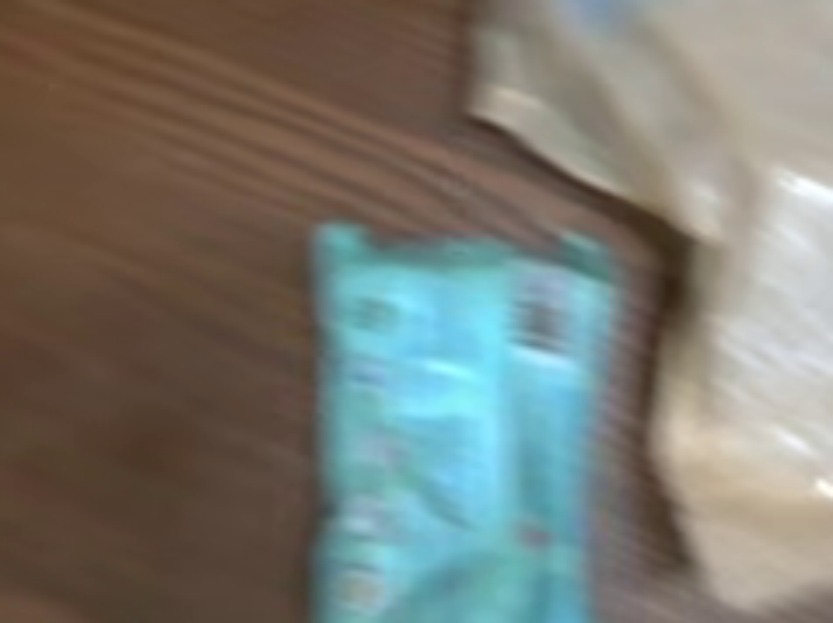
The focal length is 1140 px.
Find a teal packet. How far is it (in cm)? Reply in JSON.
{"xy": [467, 323], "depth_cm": 30.2}
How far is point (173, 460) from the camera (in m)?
0.321
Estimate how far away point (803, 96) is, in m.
0.279
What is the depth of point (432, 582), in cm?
29.0
